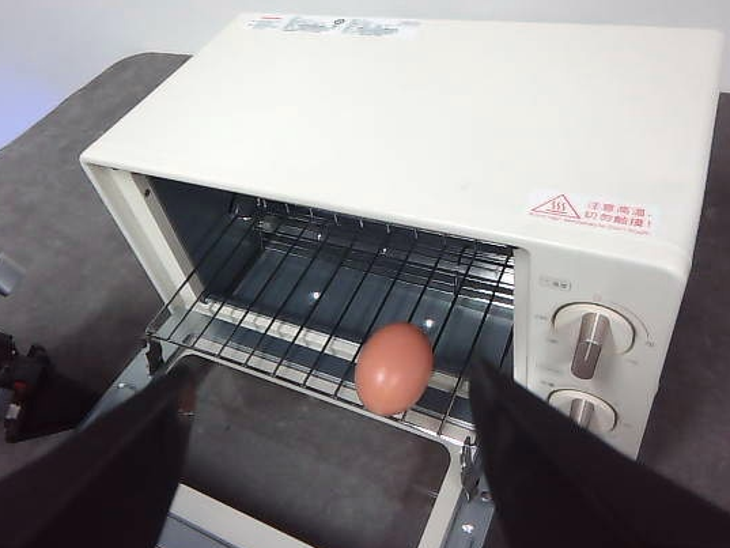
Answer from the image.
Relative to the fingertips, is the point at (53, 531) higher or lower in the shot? In the shot, the point at (53, 531) appears lower than the fingertips.
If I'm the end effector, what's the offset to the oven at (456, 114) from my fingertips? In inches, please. About 2.8 inches to the right, 0.3 inches up and 9.9 inches forward.
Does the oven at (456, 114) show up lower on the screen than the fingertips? No.
